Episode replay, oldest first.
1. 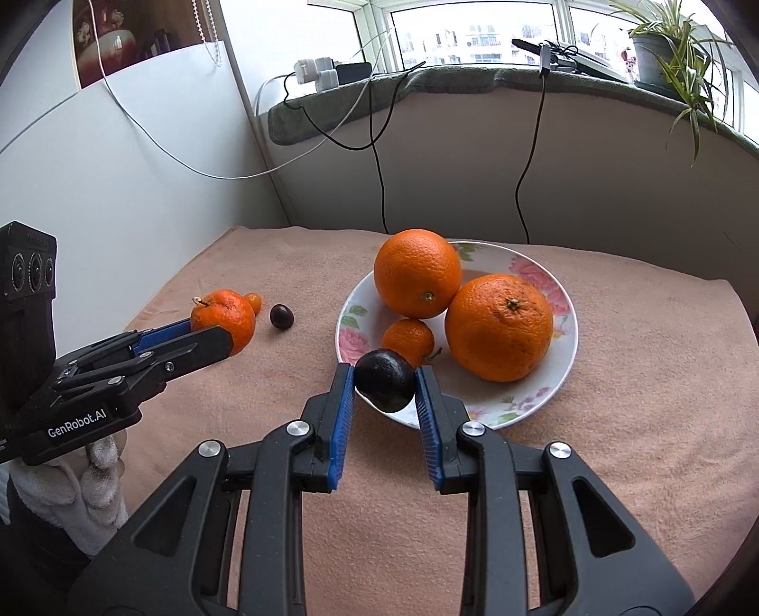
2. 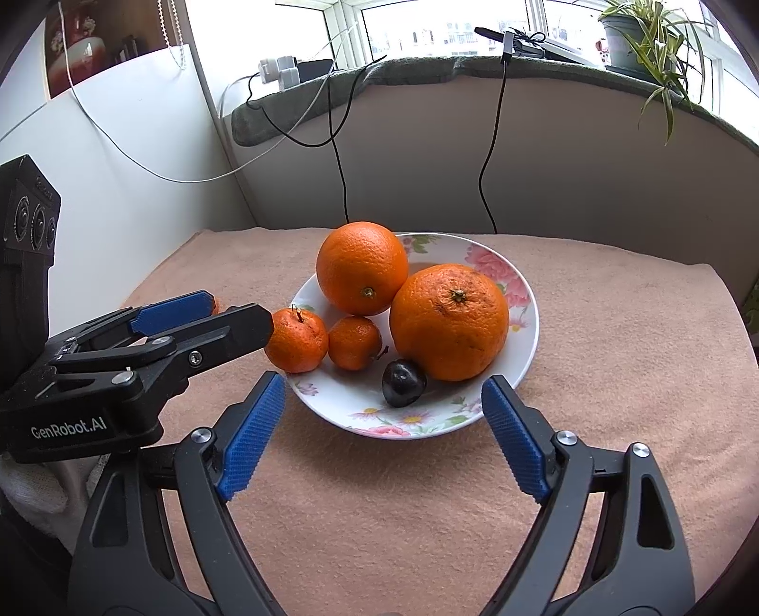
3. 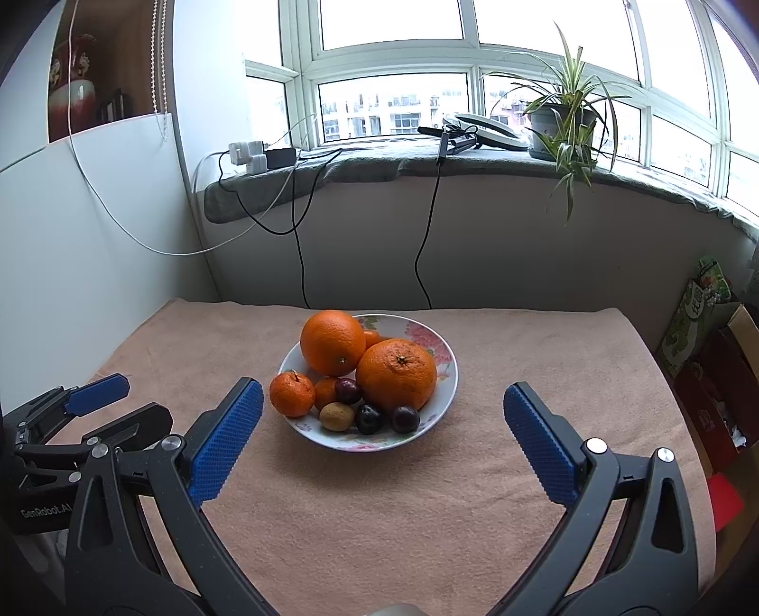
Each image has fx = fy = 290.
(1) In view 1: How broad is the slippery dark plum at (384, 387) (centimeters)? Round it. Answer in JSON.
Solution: {"estimate_cm": 3}
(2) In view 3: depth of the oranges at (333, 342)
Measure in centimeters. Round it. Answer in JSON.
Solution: {"estimate_cm": 26}
